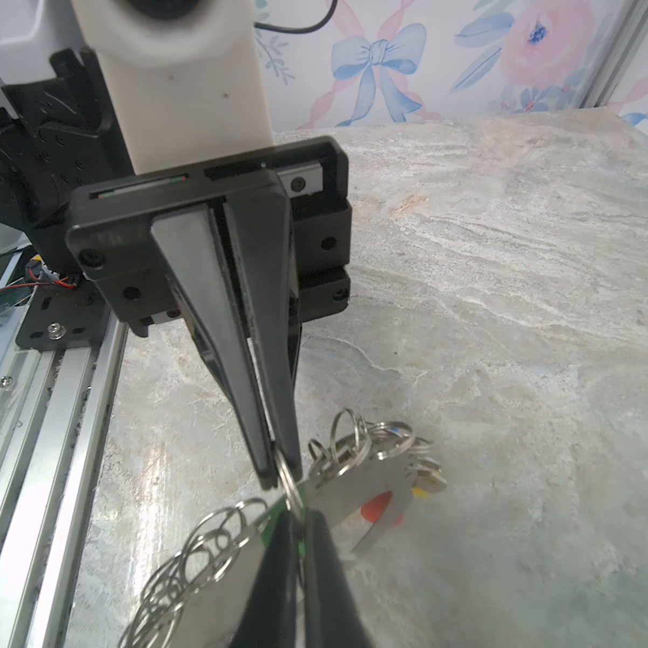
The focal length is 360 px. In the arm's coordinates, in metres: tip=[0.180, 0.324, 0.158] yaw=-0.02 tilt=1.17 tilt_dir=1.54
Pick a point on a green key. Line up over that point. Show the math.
Green key: pixel (296, 500)
Where the gripper would land: (293, 598)
Offset right in the image ≈ 0.000 m
Offset up in the image ≈ 0.005 m
Image right, in the arm's axes = (cos(yaw), sin(yaw)) = (cos(-0.02), sin(-0.02)) = (1.000, -0.020)
Image up, in the arm's axes = (-sin(yaw), cos(yaw)) = (0.020, 1.000)
Move = offset right × image right + offset up × image up = 0.000 × (1.000, -0.020) + 0.005 × (0.020, 1.000) = (0.000, 0.005) m
New position = tip + move = (0.180, 0.324) + (0.000, 0.005) = (0.180, 0.329) m
Distance to move = √(0.000² + 0.005²) = 0.005 m
Already lined up (within 0.02 m)? 0.005 < 0.02, so yes
